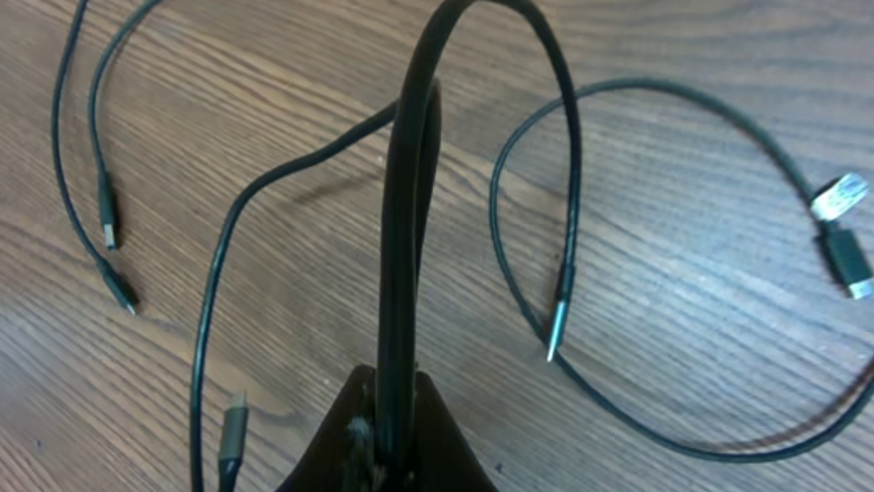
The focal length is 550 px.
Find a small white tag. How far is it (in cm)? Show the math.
Pixel: (846, 192)
Opposite edges: (816, 215), (864, 179)
Size in pixels = sqrt((864 - 816)^2 + (215 - 179)^2) = 60 px
True size ≈ 2.4 cm
Distance = focal length * true size / size in pixels = 550 * 2.4 / 60 = 22.0 cm
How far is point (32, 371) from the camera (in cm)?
34.1
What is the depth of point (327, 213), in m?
0.299
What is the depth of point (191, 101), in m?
0.337
